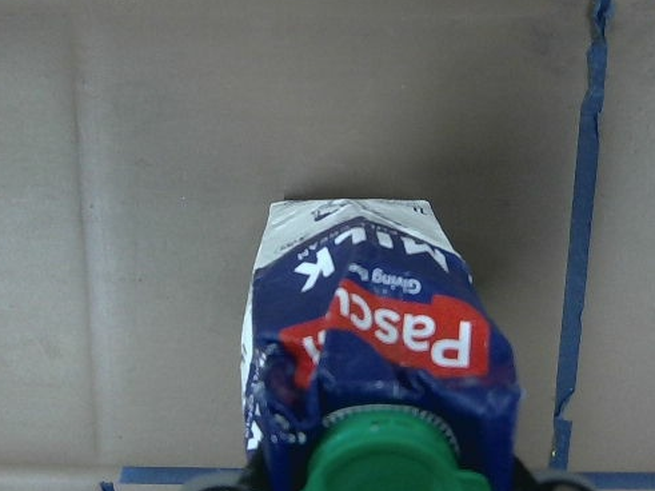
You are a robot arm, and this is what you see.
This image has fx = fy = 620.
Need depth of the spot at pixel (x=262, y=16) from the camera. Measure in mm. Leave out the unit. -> 274
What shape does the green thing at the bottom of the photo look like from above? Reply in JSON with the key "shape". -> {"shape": "round"}
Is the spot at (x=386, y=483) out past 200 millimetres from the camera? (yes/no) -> No
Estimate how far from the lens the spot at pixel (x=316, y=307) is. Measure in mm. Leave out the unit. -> 133
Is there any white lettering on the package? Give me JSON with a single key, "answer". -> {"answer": "yes"}
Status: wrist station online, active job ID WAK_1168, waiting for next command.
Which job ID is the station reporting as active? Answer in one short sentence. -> The active job ID is WAK_1168.
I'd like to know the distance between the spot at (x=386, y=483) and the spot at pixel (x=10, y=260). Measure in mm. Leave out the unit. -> 254
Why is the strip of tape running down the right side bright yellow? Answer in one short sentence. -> The strip of tape on the right isn't yellow; it's blue.
